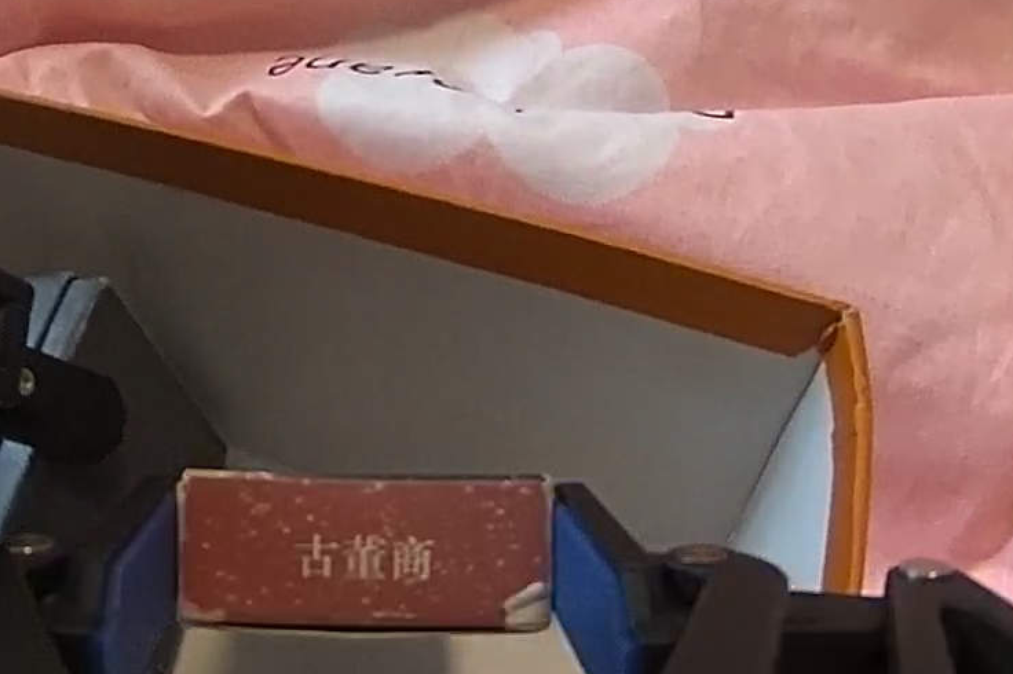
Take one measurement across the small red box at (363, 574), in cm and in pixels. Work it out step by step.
Actual size ≈ 2.0 cm
Opposite edges: (363, 629), (365, 477)
Size in the image = √((365 − 363)² + (629 − 477)²) = 152 px
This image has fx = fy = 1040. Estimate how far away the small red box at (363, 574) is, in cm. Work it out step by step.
Depth = focal length × actual size ÷ size in the image = 1040 × 2.0 ÷ 152 = 13.7 cm
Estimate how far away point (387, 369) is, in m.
0.25
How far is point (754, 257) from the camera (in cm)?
28.8
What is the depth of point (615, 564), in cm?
10.3
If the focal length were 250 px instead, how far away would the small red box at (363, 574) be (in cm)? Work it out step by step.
Depth = focal length × actual size ÷ size in the image = 250 × 2.0 ÷ 152 = 3.3 cm
